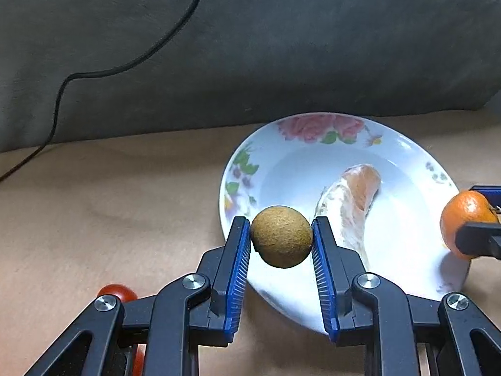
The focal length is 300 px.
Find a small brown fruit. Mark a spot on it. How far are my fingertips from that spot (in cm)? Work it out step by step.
Where the fingertips would meet: at (281, 226), depth: about 13.1 cm
Small brown fruit: at (281, 236), depth: about 10.6 cm
Forward = object depth - fingertip depth = 10.6 - 13.1 = -2.5 cm
Right of the fingertips: about 0.0 cm
Down from the fingertips: about -0.3 cm
Distance = sqrt(forward^2 + right^2 + down^2) = sqrt((-2.5)^2 + 0.0^2 + (-0.3)^2) = 2.5 cm
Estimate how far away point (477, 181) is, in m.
0.260
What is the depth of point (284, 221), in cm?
11.0
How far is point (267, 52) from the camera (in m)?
0.223
